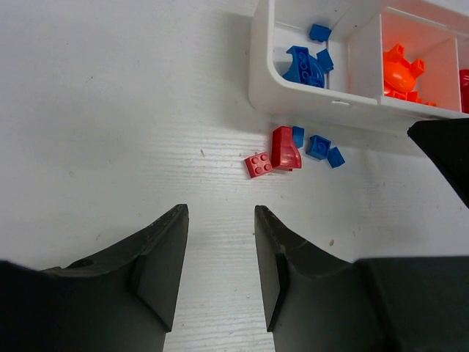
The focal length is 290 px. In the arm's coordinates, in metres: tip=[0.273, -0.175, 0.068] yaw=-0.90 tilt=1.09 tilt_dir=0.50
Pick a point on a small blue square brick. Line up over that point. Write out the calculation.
Small blue square brick: pixel (319, 147)
Spot straight below the gripper: (203, 216)
Gap right in the image ≈ 0.094 m
Gap up in the image ≈ 0.057 m
Image right, in the arm's axes = (cos(yaw), sin(yaw)) = (cos(-0.90), sin(-0.90)) = (0.622, -0.783)
Image up, in the arm's axes = (-sin(yaw), cos(yaw)) = (0.783, 0.622)
Move = gap right × image right + gap up × image up = 0.094 × (0.622, -0.783) + 0.057 × (0.783, 0.622) = (0.103, -0.038) m
New position = tip + move = (0.273, -0.175) + (0.103, -0.038) = (0.376, -0.213) m
Distance to move = √(0.103² + (-0.038)²) = 0.110 m
Lined up before moving (within 0.02 m)? 0.110 ≥ 0.02, so no
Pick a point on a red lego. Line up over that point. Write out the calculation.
Red lego: pixel (258, 164)
Spot straight below the gripper: (203, 216)
Gap right in the image ≈ 0.040 m
Gap up in the image ≈ 0.040 m
Image right, in the arm's axes = (cos(yaw), sin(yaw)) = (cos(-0.90), sin(-0.90)) = (0.622, -0.783)
Image up, in the arm's axes = (-sin(yaw), cos(yaw)) = (0.783, 0.622)
Move = gap right × image right + gap up × image up = 0.040 × (0.622, -0.783) + 0.040 × (0.783, 0.622) = (0.056, -0.006) m
New position = tip + move = (0.273, -0.175) + (0.056, -0.006) = (0.329, -0.181) m
Distance to move = √(0.056² + (-0.006)²) = 0.056 m
Lined up before moving (within 0.02 m)? 0.056 ≥ 0.02, so no
